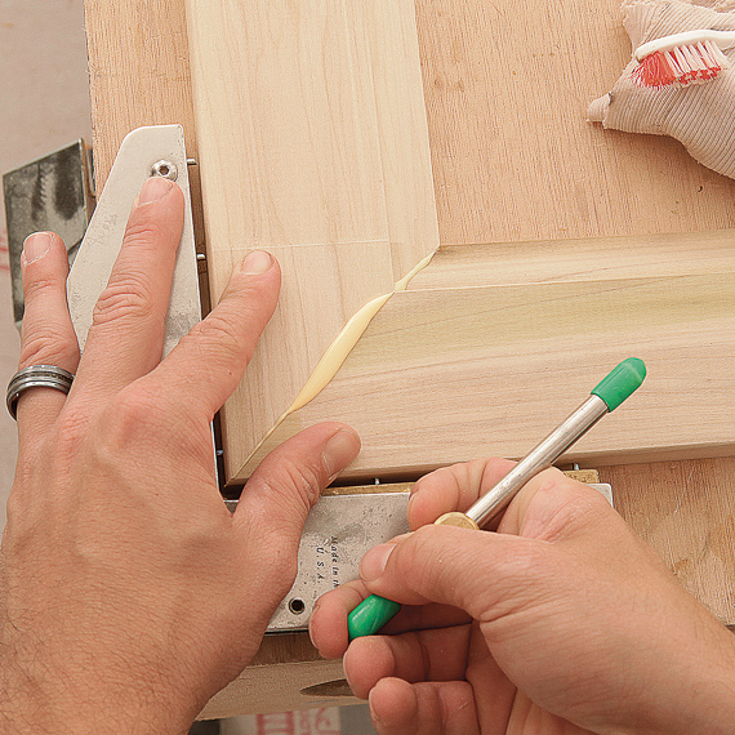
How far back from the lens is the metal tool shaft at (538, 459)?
Roughly 0.367 m from the viewpoint.
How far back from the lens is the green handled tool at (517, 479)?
Roughly 0.370 m from the viewpoint.
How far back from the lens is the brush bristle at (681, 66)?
Roughly 0.412 m from the viewpoint.
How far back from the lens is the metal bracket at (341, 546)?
Roughly 0.392 m from the viewpoint.
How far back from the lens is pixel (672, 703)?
Roughly 0.348 m from the viewpoint.
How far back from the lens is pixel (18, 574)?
Roughly 0.370 m from the viewpoint.
